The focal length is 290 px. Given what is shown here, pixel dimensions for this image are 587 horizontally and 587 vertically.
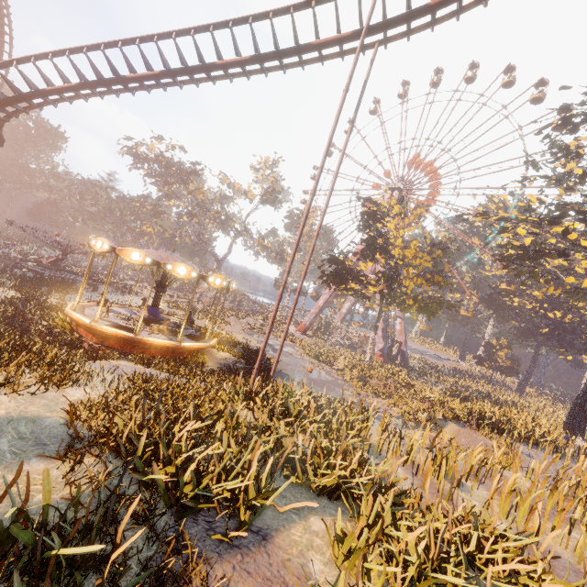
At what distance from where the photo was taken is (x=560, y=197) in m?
29.4

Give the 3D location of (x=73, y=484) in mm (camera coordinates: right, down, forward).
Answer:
(-3365, 2929, 4496)

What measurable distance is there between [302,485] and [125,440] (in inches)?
152

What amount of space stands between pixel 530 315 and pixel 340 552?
55.8 metres

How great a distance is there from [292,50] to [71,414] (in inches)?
590

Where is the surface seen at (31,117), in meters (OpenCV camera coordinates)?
(-60.45, -40.54, 67.75)

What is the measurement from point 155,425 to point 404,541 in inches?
207

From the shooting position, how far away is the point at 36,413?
6.11 m

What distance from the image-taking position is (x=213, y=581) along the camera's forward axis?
358cm

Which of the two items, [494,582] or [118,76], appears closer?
[494,582]

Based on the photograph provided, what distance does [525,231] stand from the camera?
24188mm

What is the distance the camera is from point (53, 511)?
4160 mm

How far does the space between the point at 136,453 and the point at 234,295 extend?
60042mm

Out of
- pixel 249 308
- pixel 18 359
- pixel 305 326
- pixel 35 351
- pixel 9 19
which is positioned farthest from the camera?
pixel 249 308

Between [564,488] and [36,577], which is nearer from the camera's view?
[36,577]

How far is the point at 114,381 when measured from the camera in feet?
28.4

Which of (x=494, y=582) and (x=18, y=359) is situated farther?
(x=18, y=359)

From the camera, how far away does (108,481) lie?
4965mm

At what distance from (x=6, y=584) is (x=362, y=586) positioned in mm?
4407

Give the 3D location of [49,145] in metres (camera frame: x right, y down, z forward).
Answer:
(-58.61, -35.52, 70.38)

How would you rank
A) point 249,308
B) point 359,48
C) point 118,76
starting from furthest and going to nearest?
point 249,308, point 118,76, point 359,48

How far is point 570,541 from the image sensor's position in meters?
7.87

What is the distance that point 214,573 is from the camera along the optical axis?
13.1 ft
